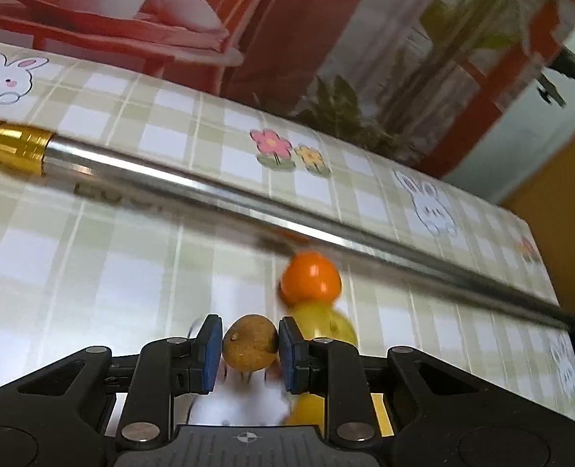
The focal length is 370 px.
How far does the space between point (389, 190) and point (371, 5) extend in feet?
0.92

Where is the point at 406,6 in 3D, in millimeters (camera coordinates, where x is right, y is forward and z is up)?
(182, 435, 327)

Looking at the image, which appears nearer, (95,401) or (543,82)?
(95,401)

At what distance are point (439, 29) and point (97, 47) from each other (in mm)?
509

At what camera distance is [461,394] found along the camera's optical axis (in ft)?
0.23

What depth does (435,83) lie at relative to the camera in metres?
0.55

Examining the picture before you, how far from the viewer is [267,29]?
454 millimetres

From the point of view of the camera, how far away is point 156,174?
0.21 meters

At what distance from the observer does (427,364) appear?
0.09m

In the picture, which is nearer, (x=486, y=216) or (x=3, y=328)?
(x=3, y=328)

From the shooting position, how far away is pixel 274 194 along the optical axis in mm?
288

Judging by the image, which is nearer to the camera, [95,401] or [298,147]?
[95,401]

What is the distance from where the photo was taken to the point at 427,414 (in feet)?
0.21

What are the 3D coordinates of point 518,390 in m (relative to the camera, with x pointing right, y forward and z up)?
(0.252, 0.305, -0.164)

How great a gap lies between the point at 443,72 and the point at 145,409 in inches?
24.88

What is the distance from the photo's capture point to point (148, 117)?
0.897ft

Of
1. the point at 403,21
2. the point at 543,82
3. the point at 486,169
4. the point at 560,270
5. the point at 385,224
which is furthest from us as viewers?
the point at 486,169

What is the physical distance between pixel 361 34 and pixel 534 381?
0.52m

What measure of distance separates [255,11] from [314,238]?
14.08 inches

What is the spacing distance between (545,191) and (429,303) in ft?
1.46

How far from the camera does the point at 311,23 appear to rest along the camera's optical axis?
453 millimetres

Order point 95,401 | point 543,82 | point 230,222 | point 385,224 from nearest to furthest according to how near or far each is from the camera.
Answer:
point 95,401
point 230,222
point 385,224
point 543,82

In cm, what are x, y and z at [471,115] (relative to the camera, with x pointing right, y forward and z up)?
(35.9, 61.0, 22.4)
